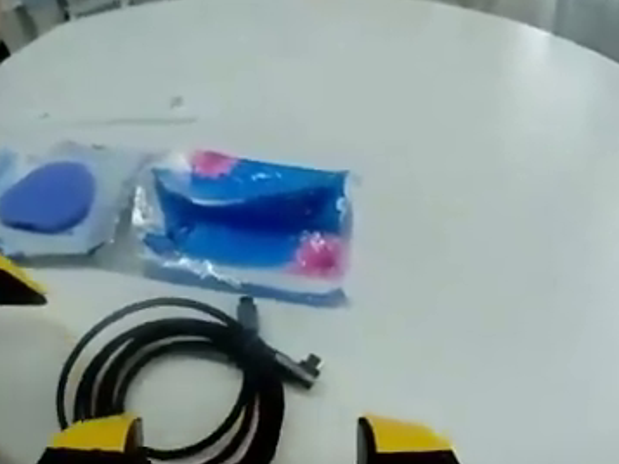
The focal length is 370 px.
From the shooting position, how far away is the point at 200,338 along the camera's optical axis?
180mm

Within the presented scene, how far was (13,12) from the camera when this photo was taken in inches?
95.72

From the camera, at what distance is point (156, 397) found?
16.3cm

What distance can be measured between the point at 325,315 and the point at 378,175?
124 millimetres

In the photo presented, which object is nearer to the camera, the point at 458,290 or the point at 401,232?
the point at 458,290

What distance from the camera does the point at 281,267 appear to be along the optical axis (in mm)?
213

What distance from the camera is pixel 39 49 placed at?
2.110 feet

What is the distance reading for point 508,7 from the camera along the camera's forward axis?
218.3 cm

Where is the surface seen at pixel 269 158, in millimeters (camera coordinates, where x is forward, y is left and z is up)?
(286, 30, 59)

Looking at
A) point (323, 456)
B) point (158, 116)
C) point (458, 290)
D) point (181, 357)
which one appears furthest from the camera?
point (158, 116)

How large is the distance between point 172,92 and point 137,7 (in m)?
0.637

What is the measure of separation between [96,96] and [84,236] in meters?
0.275

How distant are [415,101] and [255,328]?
28.6 centimetres

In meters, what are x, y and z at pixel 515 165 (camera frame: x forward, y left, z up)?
(0.291, -0.189, 0.061)

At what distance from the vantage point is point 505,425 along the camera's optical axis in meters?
0.154

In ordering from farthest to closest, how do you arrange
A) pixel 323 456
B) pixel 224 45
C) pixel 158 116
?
pixel 224 45
pixel 158 116
pixel 323 456

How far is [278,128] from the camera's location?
31.4 centimetres

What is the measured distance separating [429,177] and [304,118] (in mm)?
125

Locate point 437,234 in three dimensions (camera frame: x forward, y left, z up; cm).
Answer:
(23.6, -8.7, -0.1)

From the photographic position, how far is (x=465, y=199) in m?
0.259

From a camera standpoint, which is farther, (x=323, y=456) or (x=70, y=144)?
(x=70, y=144)

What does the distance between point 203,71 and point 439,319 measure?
0.380 m
